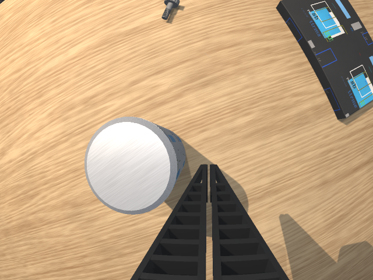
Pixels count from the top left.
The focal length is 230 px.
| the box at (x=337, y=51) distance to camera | 237 mm |
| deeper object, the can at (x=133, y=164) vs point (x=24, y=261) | Point (x=24, y=261) |
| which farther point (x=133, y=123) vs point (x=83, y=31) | Point (x=83, y=31) |
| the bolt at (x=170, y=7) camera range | 254 mm |
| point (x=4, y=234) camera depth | 278 mm |
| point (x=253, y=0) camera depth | 263 mm |
